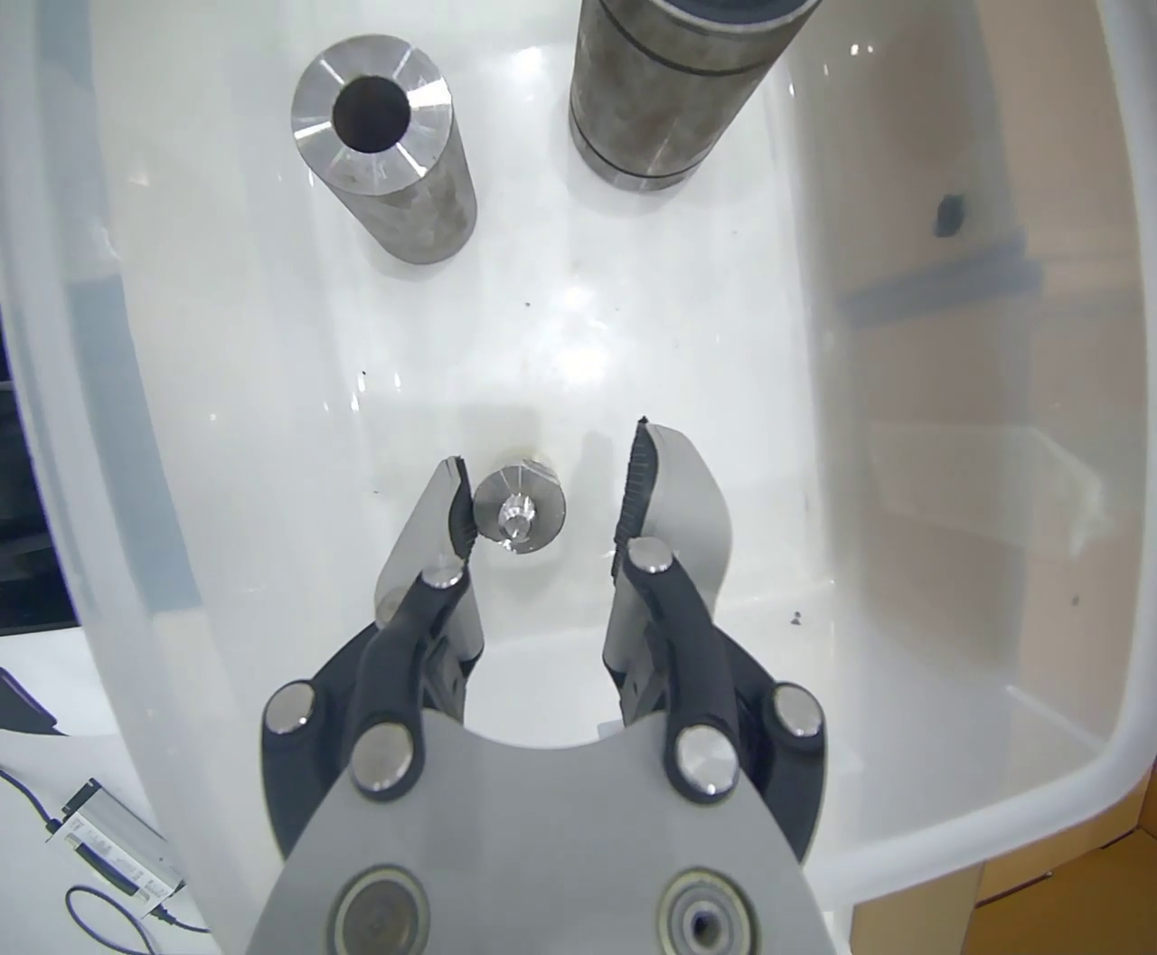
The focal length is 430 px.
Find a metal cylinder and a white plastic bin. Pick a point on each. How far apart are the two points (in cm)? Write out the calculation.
Metal cylinder: pixel (375, 130), depth: about 10.4 cm
White plastic bin: pixel (922, 426), depth: about 12.1 cm
Gap across the image: about 16.8 cm
Depth gap = 12.1 - 10.4 = 1.7 cm
Distance = sqrt(gap across the image^2 + depth gap^2) = sqrt(16.8^2 + 1.7^2) = 16.9 cm
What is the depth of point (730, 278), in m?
0.152
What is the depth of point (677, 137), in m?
0.114
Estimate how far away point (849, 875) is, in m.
0.179
